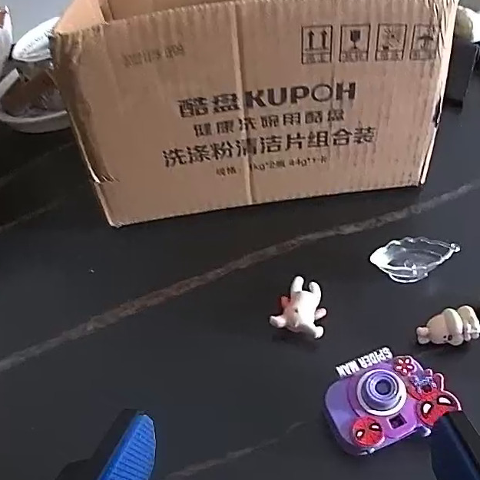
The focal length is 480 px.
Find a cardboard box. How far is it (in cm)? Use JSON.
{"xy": [287, 72], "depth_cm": 24.9}
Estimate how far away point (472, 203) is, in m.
0.338
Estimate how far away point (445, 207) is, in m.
0.335
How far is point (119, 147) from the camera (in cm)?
26.8
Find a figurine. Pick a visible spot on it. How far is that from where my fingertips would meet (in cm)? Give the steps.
Where the fingertips would meet: at (289, 416), depth ≈ 13.1 cm
Figurine: at (299, 308), depth ≈ 26.6 cm
Forward = object depth − fingertip depth = 26.6 − 13.1 = 13.5 cm
Right of the fingertips ≈ 0.5 cm
Down from the fingertips ≈ -2.6 cm
Total distance = √(forward² + right² + down²) = √(13.5² + 0.5² + (-2.6)²) = 13.8 cm
